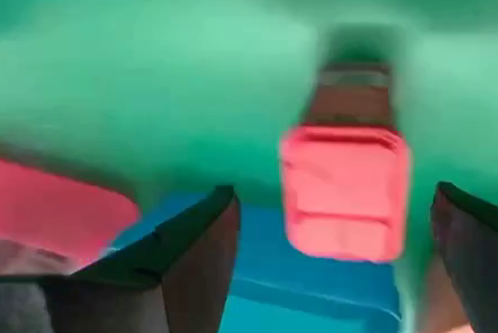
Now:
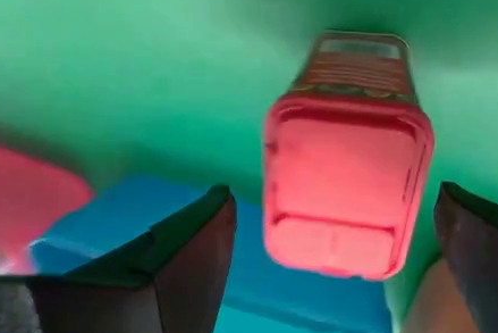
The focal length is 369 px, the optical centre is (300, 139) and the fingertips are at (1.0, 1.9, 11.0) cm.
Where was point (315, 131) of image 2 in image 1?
[320, 150]
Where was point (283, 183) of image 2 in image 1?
[299, 190]
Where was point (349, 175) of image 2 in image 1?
[350, 178]
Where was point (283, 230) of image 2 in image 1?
[303, 226]
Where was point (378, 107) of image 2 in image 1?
[365, 129]
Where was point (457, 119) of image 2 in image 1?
[455, 115]
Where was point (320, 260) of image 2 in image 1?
[334, 249]
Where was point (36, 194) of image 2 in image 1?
[97, 214]
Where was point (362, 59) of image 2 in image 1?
[355, 89]
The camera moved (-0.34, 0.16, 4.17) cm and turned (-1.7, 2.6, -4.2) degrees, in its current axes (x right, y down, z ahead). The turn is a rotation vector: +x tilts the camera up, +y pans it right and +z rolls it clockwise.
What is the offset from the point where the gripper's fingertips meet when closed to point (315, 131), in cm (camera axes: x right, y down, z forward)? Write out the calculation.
Match in image 1: (320, 150)
Lens distortion: small, but the parallax is too slight for a reliable depth
Depth by eye ≈ 10.5 cm
Right of the camera = (x − centre x) × depth ÷ focal length = (315 − 300) × 10.5 ÷ 369 = 0.4 cm
Down from the camera = (y − centre y) × depth ÷ focal length = (131 − 139) × 10.5 ÷ 369 = -0.2 cm
Offset = (right, down, depth) − fingertips = (0.4, -0.2, 10.5) − (1.0, 1.9, 11.0) = (-0.6, -2.1, -0.5) cm
Between the fingers? no
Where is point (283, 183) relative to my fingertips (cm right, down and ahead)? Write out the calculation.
Match in image 1: (299, 190)
Lens distortion: small
Corrected for the turn = (299, 190) rotated by (1.7, -2.6, 4.2) degrees = (279, 178)
Shift in y = 178 − 183 = -5 px, too small to triangulate
Depth by eye ≈ 11.6 cm
Right of the camera = (x − centre x) × depth ÷ focal length = (283 − 300) × 11.6 ÷ 369 = -0.5 cm
Down from the camera = (y − centre y) × depth ÷ focal length = (183 − 139) × 11.6 ÷ 369 = 1.4 cm
Offset = (right, down, depth) − fingertips = (-0.5, 1.4, 11.6) − (1.0, 1.9, 11.0) = (-1.5, -0.5, 0.6) cm
Between the fingers? maybe
